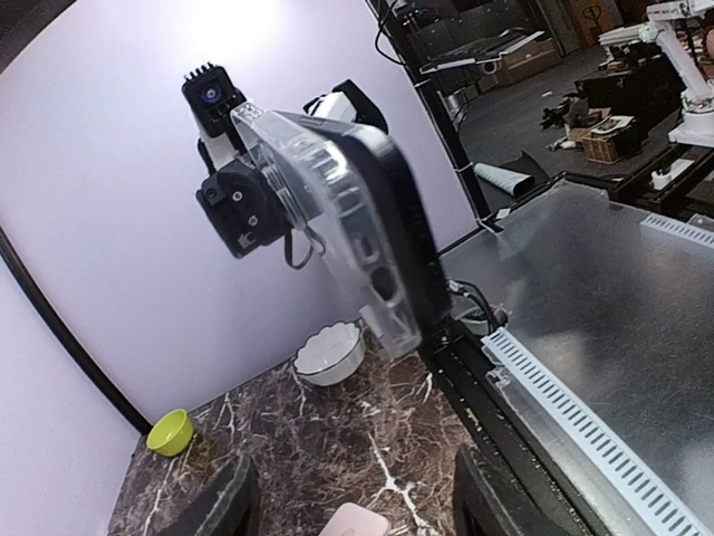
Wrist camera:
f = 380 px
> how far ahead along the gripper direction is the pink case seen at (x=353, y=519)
0.163 metres more.
